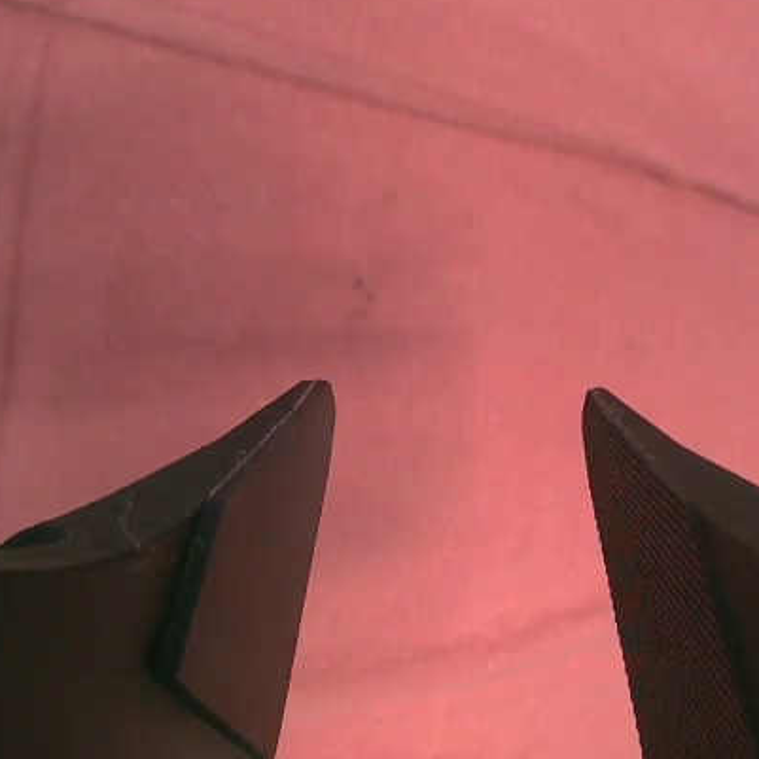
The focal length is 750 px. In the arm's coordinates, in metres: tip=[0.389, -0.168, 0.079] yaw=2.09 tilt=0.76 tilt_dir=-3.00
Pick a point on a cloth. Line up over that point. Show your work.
Cloth: pixel (470, 139)
Going straight down, the gripper lands at: (381, 338)
Error right in the image ≈ 0.024 m
Error up in the image ≈ 0.054 m
Image right, in the arm's axes = (cos(yaw), sin(yaw)) = (cos(2.09), sin(2.09)) = (-0.496, 0.868)
Image up, in the arm's axes = (-sin(yaw), cos(yaw)) = (-0.868, -0.496)
Move = error right × image right + error up × image up = 0.024 × (-0.496, 0.868) + 0.054 × (-0.868, -0.496) = (-0.059, -0.006) m
Goal = tip + move = (0.389, -0.168) + (-0.059, -0.006) = (0.330, -0.174) m
Distance to move = √((-0.059)² + (-0.006)²) = 0.059 m
Lined up to begin with (within 0.02 m)? 0.059 ≥ 0.02, so no
